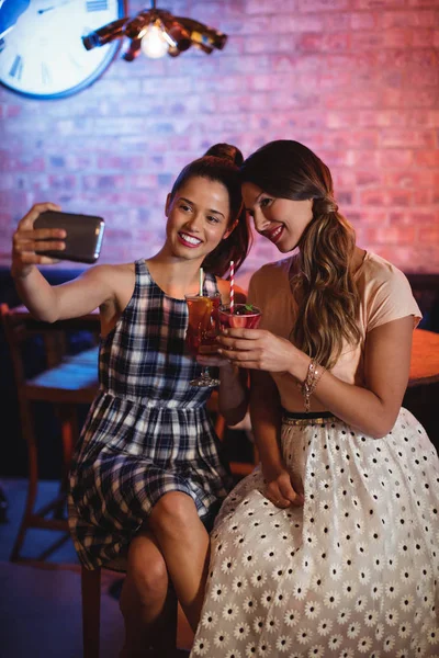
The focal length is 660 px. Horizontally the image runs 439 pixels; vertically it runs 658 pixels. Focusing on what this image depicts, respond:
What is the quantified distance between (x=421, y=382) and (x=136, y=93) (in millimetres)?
2827

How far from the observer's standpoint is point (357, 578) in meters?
1.53

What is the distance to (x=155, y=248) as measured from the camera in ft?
14.1

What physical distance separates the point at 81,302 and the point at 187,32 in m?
1.73

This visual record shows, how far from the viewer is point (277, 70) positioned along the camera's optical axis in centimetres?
397

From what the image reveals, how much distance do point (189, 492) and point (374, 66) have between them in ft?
10.0

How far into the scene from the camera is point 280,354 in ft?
5.44

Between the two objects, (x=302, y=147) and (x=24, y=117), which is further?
(x=24, y=117)

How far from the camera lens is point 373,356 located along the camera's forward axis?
1749 mm

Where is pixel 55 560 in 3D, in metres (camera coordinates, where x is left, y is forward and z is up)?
(0.80, 3.20, -1.13)

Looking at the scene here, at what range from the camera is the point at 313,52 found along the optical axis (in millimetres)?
3912

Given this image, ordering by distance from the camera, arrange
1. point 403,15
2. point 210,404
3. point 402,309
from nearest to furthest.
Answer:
point 402,309, point 210,404, point 403,15

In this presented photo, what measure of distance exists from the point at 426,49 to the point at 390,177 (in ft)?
2.41

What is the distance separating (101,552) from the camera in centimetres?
183

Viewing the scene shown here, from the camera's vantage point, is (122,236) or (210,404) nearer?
(210,404)

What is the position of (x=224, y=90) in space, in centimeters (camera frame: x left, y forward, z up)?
(-3, 405, 147)

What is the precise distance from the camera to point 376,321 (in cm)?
175

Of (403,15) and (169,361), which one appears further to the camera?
(403,15)

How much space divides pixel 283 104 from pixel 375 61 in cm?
58

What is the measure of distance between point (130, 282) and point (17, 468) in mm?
2602

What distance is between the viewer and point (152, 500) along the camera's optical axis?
1679 millimetres

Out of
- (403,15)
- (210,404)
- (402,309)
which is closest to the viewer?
(402,309)

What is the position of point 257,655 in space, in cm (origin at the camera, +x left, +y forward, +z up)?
(-9, 153, -76)
